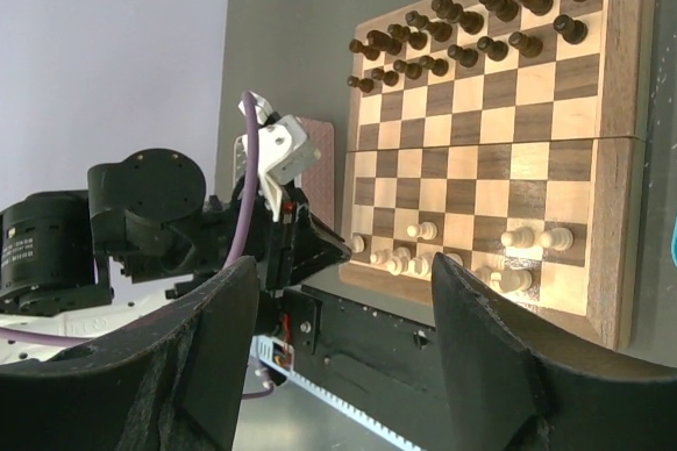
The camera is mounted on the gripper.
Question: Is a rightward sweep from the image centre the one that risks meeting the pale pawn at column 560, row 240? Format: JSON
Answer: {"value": "yes"}

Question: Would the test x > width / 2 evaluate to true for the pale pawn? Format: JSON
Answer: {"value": "yes"}

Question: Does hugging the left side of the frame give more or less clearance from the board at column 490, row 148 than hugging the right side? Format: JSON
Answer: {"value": "more"}

